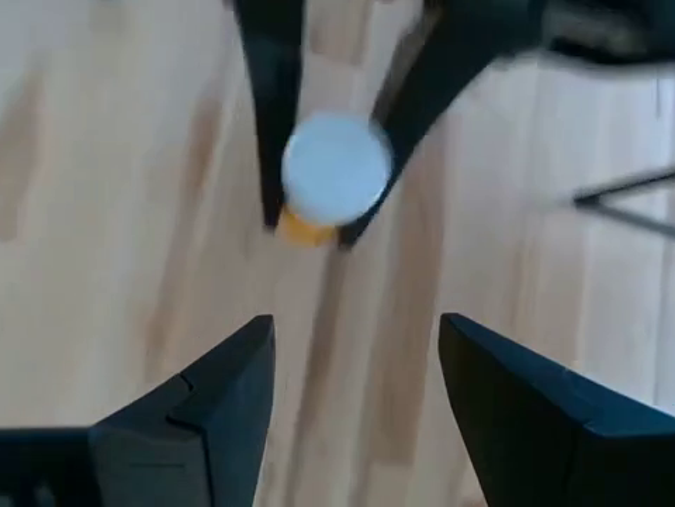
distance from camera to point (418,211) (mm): 330
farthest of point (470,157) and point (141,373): point (470,157)
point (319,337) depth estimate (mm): 296
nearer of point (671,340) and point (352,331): point (352,331)
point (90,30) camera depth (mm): 265
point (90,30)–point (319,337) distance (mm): 234
